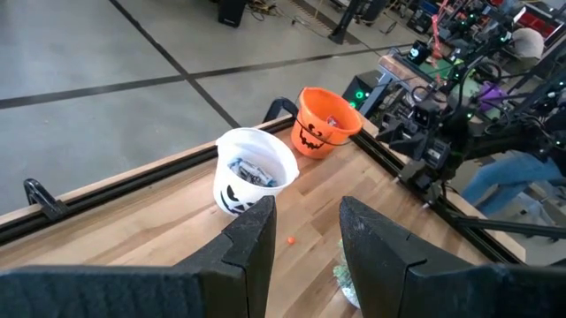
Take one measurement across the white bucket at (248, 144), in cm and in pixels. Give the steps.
True size ≈ 15.6 cm
Opposite edges: (214, 182), (287, 146)
Apparent size = √((287 − 214)² + (182 − 146)²) = 81 px
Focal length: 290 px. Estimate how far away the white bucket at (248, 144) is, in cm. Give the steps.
Depth = focal length × true size / apparent size = 290 × 15.6 / 81 = 55.9 cm
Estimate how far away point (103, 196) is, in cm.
45.8
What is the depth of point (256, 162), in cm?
59.1
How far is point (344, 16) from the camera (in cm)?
448.4
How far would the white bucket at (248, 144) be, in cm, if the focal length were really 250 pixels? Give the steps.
Depth = focal length × true size / apparent size = 250 × 15.6 / 81 = 48.1 cm
